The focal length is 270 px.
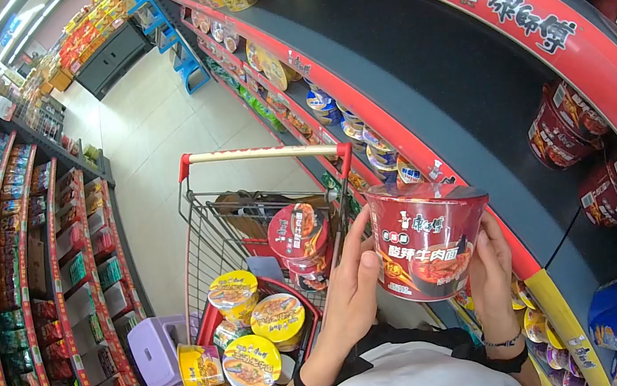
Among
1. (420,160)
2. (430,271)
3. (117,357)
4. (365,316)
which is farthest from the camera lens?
(117,357)

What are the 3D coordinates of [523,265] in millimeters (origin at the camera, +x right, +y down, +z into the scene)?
(311, 96, 294)

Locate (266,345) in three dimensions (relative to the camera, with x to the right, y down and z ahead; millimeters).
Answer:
(-99, 336, 533)

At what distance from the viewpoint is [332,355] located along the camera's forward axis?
0.27 metres

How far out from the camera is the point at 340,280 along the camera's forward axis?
273 mm

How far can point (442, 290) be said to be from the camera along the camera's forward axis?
0.828ft

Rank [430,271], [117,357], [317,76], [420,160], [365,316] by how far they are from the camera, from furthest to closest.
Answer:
[117,357] > [317,76] > [420,160] > [365,316] > [430,271]

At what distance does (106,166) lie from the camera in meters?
1.85

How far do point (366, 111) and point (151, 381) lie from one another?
137.4 centimetres

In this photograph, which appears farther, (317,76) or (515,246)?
(317,76)

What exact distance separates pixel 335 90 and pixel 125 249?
6.474 ft

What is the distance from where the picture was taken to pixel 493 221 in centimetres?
27.1

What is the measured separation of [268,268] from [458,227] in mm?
761

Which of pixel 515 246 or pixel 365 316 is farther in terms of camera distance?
pixel 515 246

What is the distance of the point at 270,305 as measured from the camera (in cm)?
63.0

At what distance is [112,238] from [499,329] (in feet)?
6.78

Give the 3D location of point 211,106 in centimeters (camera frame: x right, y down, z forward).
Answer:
(-73.0, -66.4, 190.8)

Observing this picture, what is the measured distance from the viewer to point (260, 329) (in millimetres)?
575

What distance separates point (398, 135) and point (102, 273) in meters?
1.93

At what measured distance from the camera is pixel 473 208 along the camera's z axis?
0.22 m

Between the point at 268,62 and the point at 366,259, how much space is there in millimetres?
799

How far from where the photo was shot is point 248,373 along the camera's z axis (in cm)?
48.3
